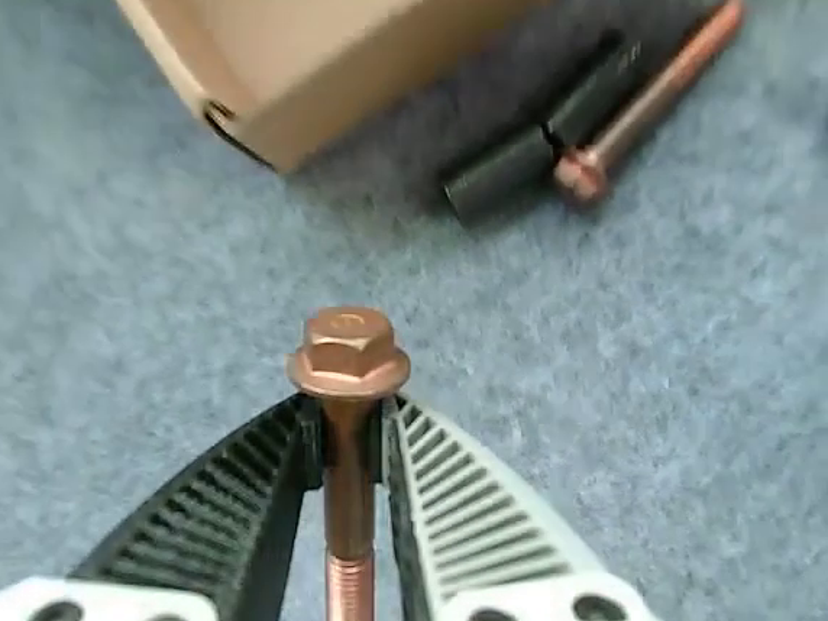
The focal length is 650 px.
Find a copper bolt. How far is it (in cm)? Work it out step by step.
Position in the image: (582, 172)
Edge pixels: (566, 192), (738, 30)
Size in pixels = sqrt((738 - 566)^2 + (192 - 30)^2) = 236 px
True size ≈ 6.9 cm
Depth = focal length * true size / size in pixels = 650 * 6.9 / 236 = 19.0 cm
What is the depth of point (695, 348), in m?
0.200
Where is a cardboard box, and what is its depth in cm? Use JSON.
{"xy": [282, 52], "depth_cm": 21.6}
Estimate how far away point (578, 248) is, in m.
0.206
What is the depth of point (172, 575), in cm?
8.2
